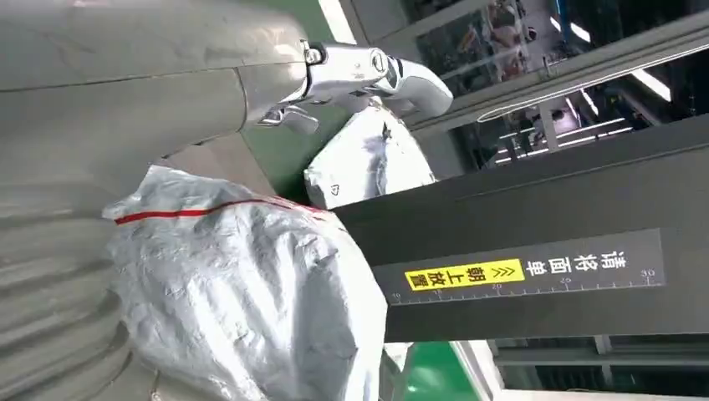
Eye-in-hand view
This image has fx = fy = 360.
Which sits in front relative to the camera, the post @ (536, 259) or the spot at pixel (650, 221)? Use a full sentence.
Between the spot at pixel (650, 221) and the post @ (536, 259), the nearer to the camera turns out to be the spot at pixel (650, 221).

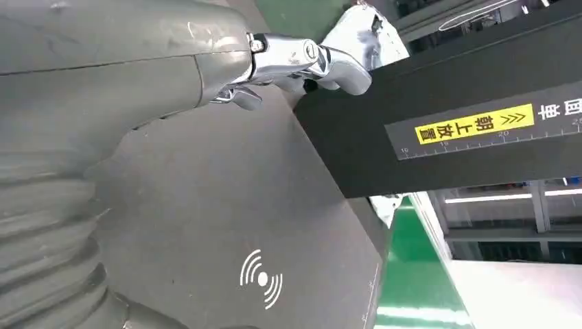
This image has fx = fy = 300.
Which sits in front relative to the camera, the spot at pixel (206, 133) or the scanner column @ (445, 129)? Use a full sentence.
Between the scanner column @ (445, 129) and the spot at pixel (206, 133), the nearer to the camera turns out to be the spot at pixel (206, 133).

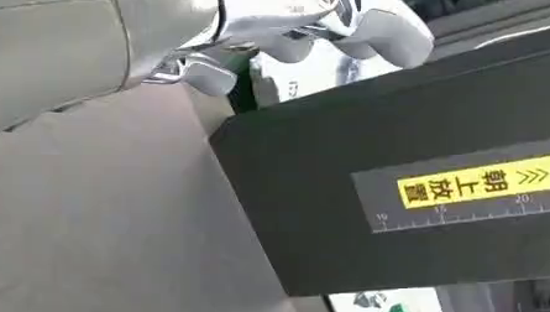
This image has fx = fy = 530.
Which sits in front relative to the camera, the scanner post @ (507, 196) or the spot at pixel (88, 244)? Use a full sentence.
Between the spot at pixel (88, 244) and the scanner post @ (507, 196), the nearer to the camera turns out to be the spot at pixel (88, 244).

